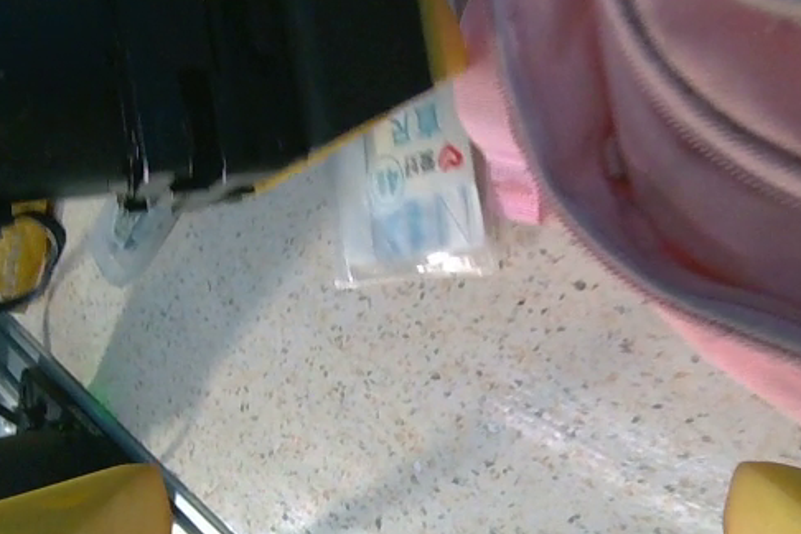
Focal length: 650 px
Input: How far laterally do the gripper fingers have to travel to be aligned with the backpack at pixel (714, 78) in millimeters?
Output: My estimate is 51mm to the right.
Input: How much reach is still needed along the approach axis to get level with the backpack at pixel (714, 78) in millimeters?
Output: I'd say 55mm.
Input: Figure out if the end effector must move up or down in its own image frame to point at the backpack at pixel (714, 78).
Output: The gripper should go up.
